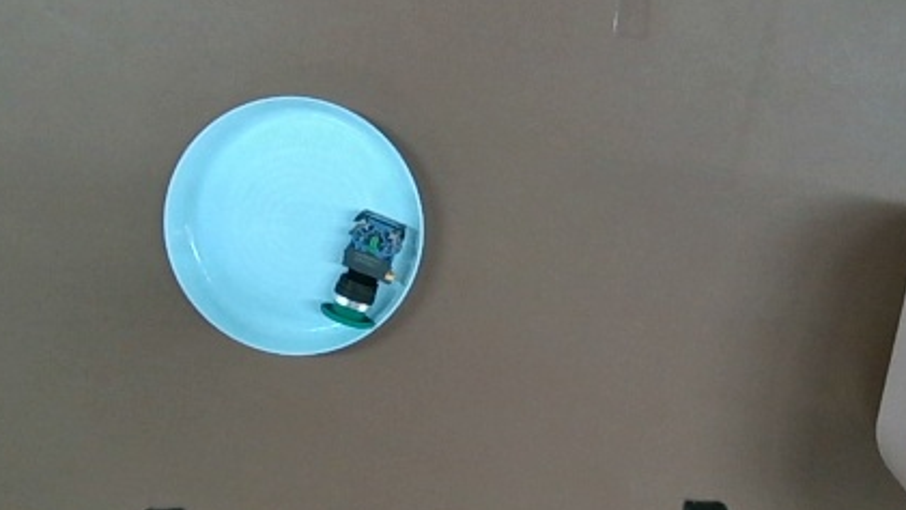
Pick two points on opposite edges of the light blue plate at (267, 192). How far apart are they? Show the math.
Real size ~ 18.4 cm
Edge pixels: (293, 97), (293, 353)
Size in the image = 353 - 97 = 256 px
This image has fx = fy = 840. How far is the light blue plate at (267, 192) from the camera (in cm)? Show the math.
Distance from the camera = focal length * real size / size in the image = 840 * 18.4 / 256 = 60.4 cm
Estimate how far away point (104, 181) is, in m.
0.607
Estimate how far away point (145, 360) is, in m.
0.621
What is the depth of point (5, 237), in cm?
61.4
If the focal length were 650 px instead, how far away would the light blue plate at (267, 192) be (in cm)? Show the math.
Distance from the camera = focal length * real size / size in the image = 650 * 18.4 / 256 = 46.7 cm
